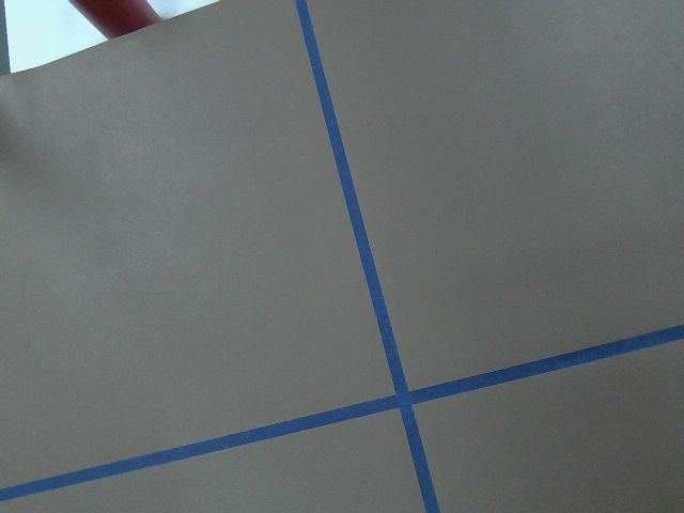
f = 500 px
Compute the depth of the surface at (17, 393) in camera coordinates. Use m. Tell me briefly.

Close to 0.448 m.

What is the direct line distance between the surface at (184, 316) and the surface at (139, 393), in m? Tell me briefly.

0.076 m or so.

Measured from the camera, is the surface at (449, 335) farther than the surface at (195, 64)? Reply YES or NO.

NO.

